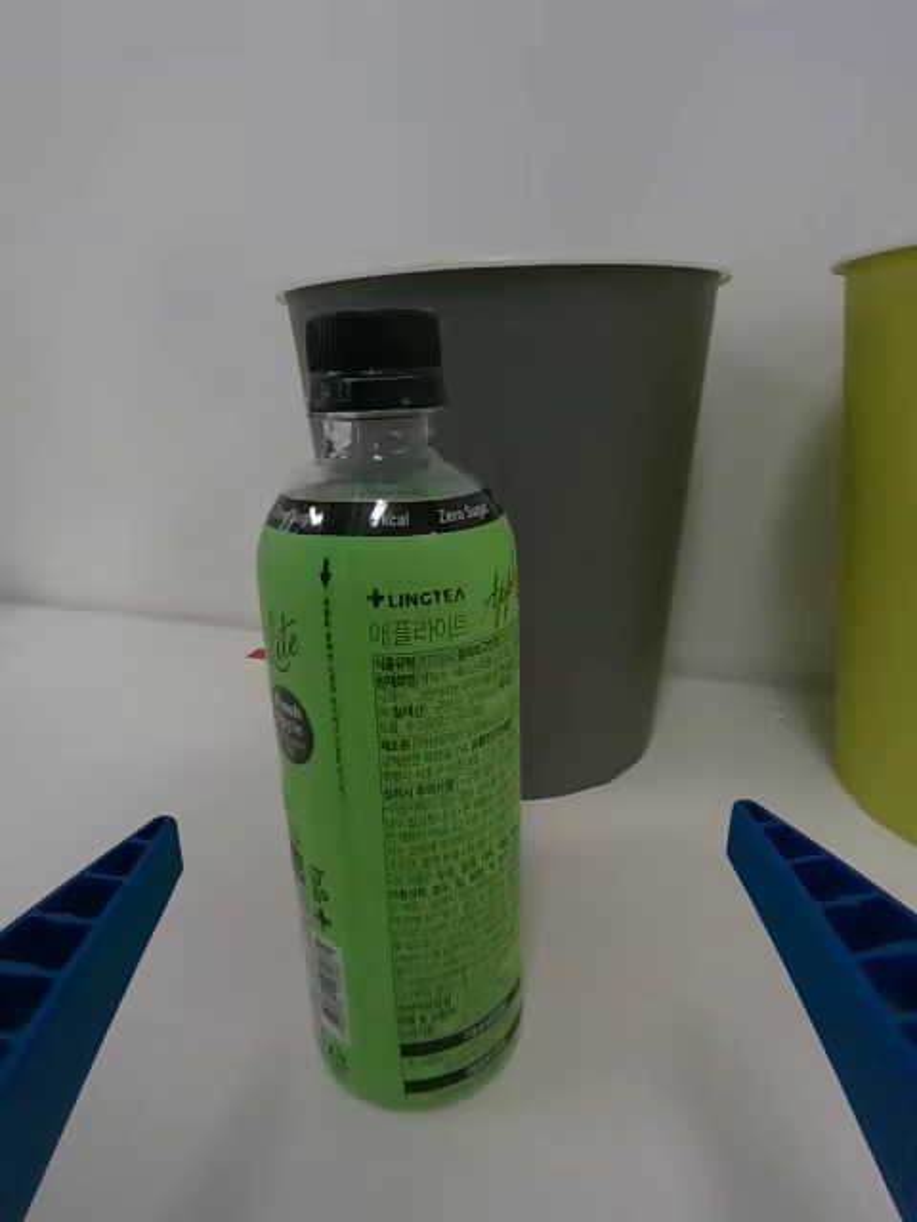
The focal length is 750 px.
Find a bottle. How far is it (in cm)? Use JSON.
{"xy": [392, 764], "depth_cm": 16.9}
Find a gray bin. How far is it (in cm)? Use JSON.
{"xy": [595, 518], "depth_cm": 30.7}
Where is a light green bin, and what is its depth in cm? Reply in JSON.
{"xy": [881, 537], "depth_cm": 29.0}
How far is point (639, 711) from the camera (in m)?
0.370
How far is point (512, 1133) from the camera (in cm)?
20.0
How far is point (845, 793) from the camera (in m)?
0.349
